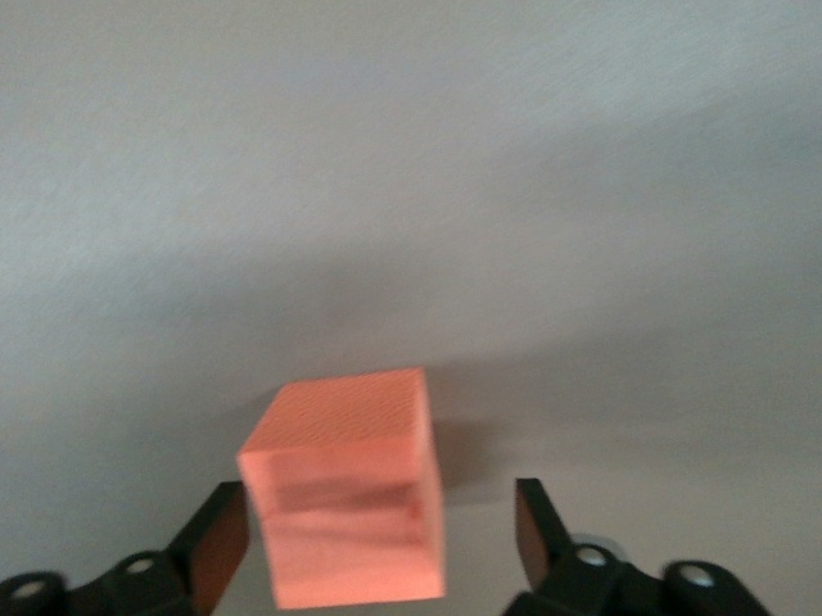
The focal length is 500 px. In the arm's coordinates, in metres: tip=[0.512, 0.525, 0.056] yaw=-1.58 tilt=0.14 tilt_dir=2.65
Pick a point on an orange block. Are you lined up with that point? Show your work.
Orange block: pixel (341, 474)
Spot straight below the gripper: (381, 490)
Gap right in the image ≈ -0.011 m
Gap up in the image ≈ 0.012 m
Image right, in the arm's axes = (cos(yaw), sin(yaw)) = (cos(-1.58), sin(-1.58)) = (-0.009, -1.000)
Image up, in the arm's axes = (-sin(yaw), cos(yaw)) = (1.000, -0.009)
Move = gap right · image right + gap up · image up = -0.011 · (-0.009, -1.000) + 0.012 · (1.000, -0.009) = (0.012, 0.011) m
New position = tip + move = (0.512, 0.525) + (0.012, 0.011) = (0.524, 0.536) m
Length of the move = √(0.012² + 0.011²) = 0.016 m
Lined up (within 0.02 m)? 0.016 < 0.02, so yes
